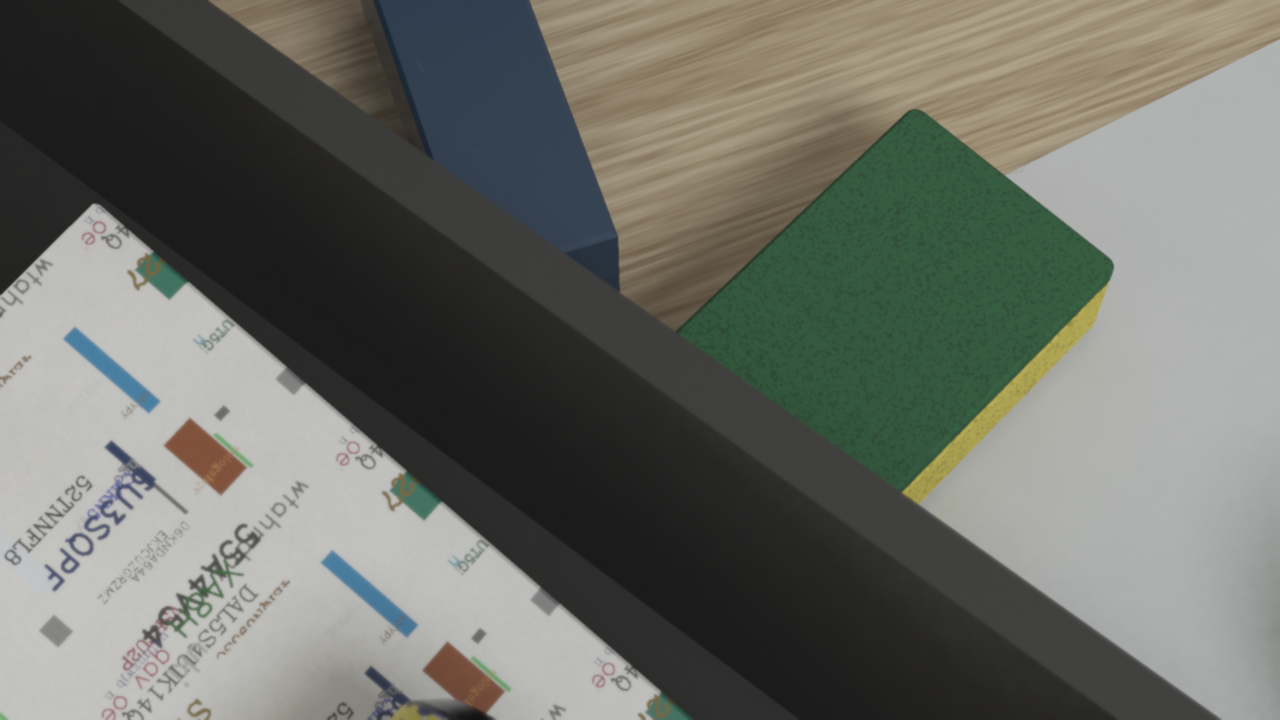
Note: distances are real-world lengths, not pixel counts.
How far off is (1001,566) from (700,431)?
0.188 ft

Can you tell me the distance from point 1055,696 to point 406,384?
174mm

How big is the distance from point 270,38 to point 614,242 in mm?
119

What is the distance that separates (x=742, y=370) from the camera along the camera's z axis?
1.755 ft

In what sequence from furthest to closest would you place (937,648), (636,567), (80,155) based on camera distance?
(80,155) > (636,567) > (937,648)

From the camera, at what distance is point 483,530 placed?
21.57 inches

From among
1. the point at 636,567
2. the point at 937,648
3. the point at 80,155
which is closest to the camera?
the point at 937,648

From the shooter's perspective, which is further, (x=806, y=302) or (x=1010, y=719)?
(x=806, y=302)

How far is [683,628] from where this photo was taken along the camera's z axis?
1.756 ft

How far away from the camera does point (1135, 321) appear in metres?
0.572

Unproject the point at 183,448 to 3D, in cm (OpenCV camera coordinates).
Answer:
(-8.3, 1.6, 45.3)

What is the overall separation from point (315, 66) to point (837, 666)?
0.694 ft

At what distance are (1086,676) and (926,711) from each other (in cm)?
6.3

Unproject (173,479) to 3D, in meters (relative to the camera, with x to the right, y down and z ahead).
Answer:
(-0.084, 0.022, 0.451)

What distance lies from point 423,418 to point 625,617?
6.2 centimetres

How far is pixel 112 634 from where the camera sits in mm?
442

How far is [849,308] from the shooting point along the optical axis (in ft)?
1.776

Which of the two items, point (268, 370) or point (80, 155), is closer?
point (268, 370)

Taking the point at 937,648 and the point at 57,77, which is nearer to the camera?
the point at 937,648

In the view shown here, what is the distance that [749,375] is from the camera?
1.754 ft

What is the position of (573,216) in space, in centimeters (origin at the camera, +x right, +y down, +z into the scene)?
(-1.4, -3.1, 54.1)

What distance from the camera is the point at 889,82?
0.601 m

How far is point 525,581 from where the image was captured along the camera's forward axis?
1.507 ft
